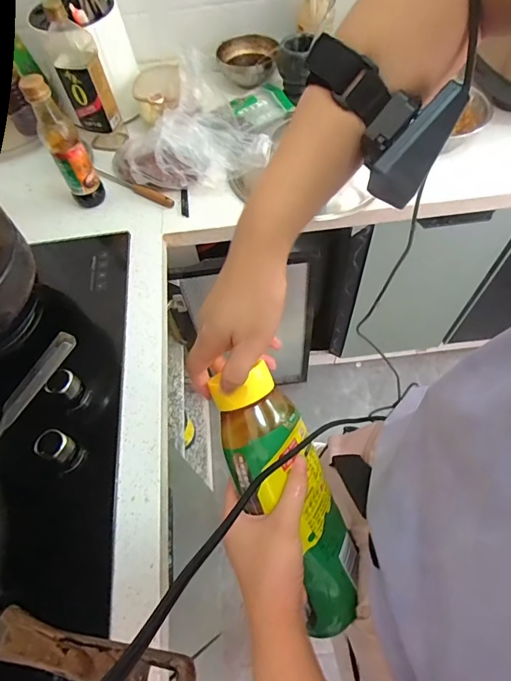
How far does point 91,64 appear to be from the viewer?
789 mm

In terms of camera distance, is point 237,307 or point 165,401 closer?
point 237,307

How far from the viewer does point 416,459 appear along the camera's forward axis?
11.97 inches

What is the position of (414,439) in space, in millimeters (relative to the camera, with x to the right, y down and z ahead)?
(120, 75, 309)

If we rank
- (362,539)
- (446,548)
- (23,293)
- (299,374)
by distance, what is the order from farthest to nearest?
(299,374)
(23,293)
(362,539)
(446,548)

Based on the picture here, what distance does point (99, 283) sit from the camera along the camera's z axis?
2.449 feet

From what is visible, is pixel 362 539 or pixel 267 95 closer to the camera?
pixel 362 539

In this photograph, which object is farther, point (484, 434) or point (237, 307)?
point (237, 307)

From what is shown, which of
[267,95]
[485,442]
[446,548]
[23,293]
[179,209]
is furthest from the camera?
[267,95]

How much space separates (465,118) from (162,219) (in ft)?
2.178

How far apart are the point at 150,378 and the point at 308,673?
0.468 meters

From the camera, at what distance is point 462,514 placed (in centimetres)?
25.3

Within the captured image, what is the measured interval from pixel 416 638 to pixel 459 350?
1389mm

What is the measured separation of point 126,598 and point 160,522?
93mm

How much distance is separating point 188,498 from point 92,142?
1070mm

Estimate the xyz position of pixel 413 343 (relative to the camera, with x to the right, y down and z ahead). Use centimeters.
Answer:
(57.3, 1.0, 148.7)

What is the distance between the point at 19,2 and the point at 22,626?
1.112m

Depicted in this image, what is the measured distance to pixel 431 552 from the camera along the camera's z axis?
275 millimetres

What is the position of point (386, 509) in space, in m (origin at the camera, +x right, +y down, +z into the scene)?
(0.104, 0.134, 0.327)

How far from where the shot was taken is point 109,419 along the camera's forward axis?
100.8 cm

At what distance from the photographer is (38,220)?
0.851 m

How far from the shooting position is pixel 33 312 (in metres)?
0.728

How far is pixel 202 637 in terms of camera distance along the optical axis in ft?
3.572
